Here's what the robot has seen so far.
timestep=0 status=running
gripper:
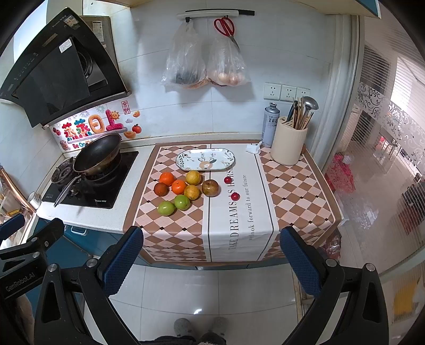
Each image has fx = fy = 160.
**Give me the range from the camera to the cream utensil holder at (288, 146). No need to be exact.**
About 670 millimetres

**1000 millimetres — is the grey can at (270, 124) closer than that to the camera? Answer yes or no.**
Yes

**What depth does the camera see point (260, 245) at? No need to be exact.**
About 593 millimetres

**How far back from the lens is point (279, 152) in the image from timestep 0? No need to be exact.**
About 720 millimetres

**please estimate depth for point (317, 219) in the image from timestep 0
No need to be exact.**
About 528 millimetres

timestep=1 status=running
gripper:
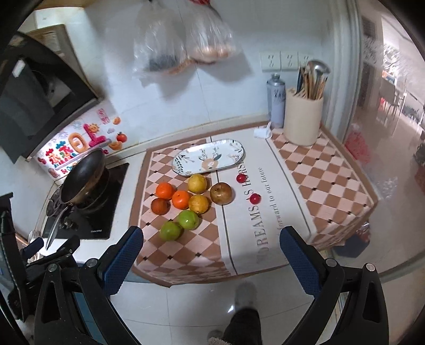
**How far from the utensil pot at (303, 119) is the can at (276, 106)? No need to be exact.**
About 150 millimetres

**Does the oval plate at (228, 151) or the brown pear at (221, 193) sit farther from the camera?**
The oval plate

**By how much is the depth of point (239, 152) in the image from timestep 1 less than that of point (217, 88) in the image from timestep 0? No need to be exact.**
107 millimetres

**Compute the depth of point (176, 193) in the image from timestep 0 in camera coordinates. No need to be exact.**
About 650 millimetres

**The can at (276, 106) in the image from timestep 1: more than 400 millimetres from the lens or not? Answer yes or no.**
Yes

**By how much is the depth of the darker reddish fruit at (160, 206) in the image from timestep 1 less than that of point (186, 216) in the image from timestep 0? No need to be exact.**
91 millimetres

